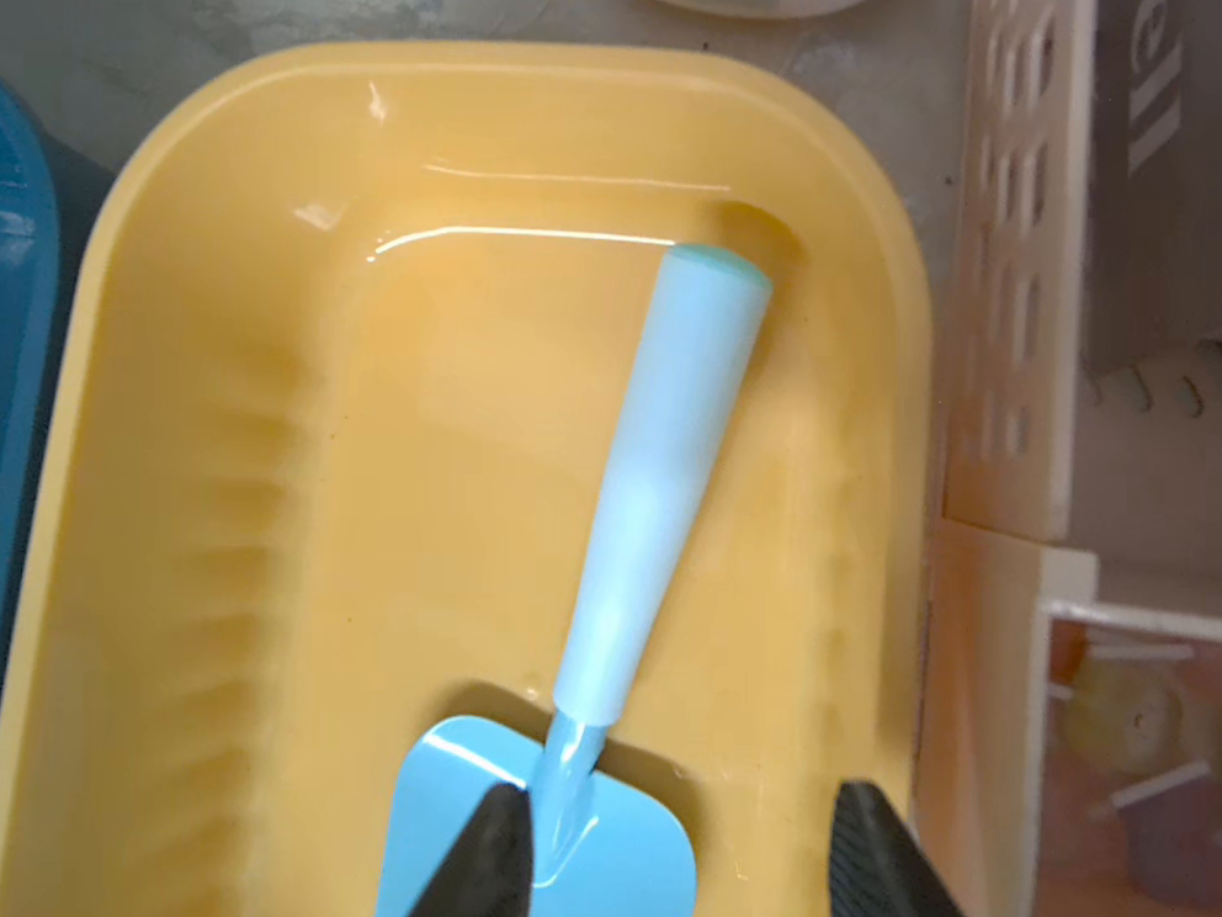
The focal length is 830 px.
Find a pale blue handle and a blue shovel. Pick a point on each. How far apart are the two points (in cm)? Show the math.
Pale blue handle: at (706, 311), depth ≈ 18.1 cm
Blue shovel: at (615, 855), depth ≈ 19.0 cm
Difference across the image ≈ 11.7 cm
Depth difference = 19.0 - 18.1 = 0.9 cm
Straight-line distance = sqrt(difference across the image^2 + depth difference^2) = sqrt(11.7^2 + 0.9^2) = 11.7 cm
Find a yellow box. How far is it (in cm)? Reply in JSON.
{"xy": [386, 228], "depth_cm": 21.8}
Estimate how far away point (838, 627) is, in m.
0.194
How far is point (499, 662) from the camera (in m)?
0.209
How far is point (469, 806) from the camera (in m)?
0.196
